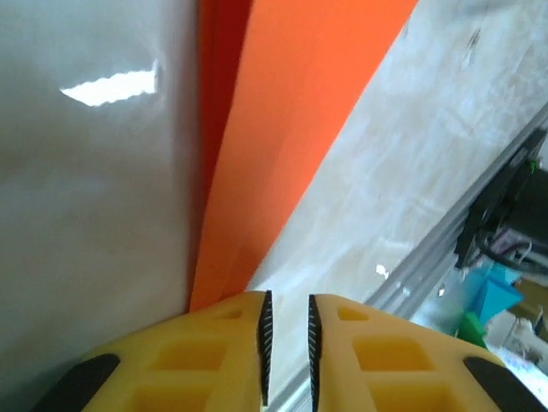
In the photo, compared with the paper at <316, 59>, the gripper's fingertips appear lower.
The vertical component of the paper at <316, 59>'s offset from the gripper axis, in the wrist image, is 55 millimetres up.
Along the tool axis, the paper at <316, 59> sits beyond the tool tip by 7 millimetres.
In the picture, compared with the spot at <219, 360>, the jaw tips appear higher.
